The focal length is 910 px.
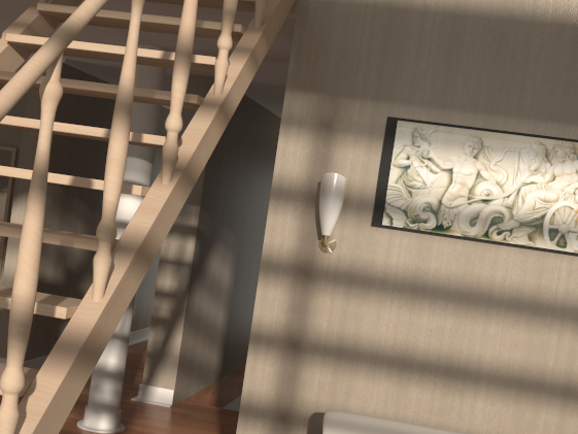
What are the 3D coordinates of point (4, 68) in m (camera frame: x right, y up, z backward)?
(-1.10, 0.57, -3.56)

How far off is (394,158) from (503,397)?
3.78 feet

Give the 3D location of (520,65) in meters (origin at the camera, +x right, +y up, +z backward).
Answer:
(1.00, 0.65, -3.98)

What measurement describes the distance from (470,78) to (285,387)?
1.60 metres

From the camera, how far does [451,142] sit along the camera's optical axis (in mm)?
4014

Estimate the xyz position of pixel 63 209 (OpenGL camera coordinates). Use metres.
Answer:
(-1.77, 0.05, -7.16)

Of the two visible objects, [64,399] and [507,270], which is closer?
[64,399]

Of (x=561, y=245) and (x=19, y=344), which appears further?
(x=561, y=245)

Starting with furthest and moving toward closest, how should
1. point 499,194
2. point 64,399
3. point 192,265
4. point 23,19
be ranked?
1. point 192,265
2. point 499,194
3. point 23,19
4. point 64,399

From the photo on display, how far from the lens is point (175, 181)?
284 centimetres

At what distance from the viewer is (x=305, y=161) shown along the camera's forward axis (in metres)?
4.15

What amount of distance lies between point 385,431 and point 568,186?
4.30 feet

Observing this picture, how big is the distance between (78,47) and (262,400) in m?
1.76

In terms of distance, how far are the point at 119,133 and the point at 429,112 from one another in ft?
6.48

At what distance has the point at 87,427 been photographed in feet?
18.5

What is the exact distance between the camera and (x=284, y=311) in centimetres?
415

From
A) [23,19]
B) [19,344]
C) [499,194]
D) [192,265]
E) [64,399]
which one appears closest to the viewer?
[19,344]

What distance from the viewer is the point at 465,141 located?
4.00 metres

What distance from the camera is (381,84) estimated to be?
13.4ft

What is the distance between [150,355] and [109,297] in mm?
4312

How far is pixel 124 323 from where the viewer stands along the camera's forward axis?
567cm

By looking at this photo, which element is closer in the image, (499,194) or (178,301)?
(499,194)

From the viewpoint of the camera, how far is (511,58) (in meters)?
3.99
